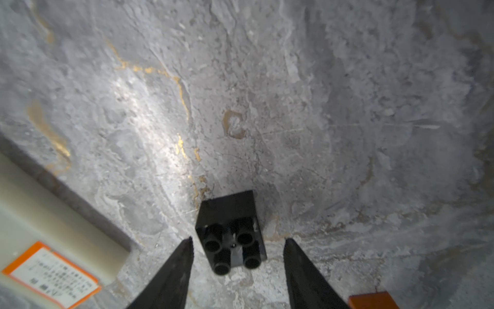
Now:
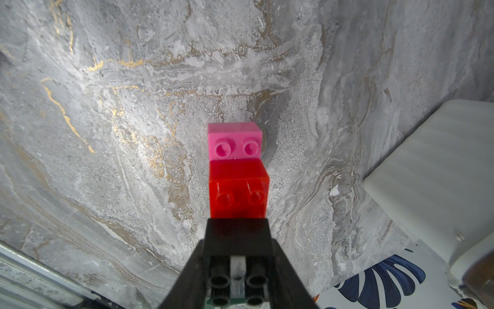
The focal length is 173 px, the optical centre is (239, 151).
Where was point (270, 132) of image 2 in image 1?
[446, 290]
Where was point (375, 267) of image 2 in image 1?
out of view
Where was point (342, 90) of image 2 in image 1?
out of view
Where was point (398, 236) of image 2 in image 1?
out of view
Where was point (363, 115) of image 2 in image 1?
out of view
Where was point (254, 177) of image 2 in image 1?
moved
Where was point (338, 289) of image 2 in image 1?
out of view
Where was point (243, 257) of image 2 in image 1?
moved
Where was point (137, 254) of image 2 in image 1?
out of view
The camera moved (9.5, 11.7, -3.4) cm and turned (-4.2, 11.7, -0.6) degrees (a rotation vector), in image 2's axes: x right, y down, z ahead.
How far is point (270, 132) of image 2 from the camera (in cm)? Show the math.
Match in image 1: (446, 290)
Lens distortion: small, but non-square pixels can throw off triangulation
Depth by eye ≈ 21.1 cm
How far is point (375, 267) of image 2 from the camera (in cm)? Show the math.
Match in image 1: out of view, so can't triangulate
Depth by eye ≈ 48.7 cm
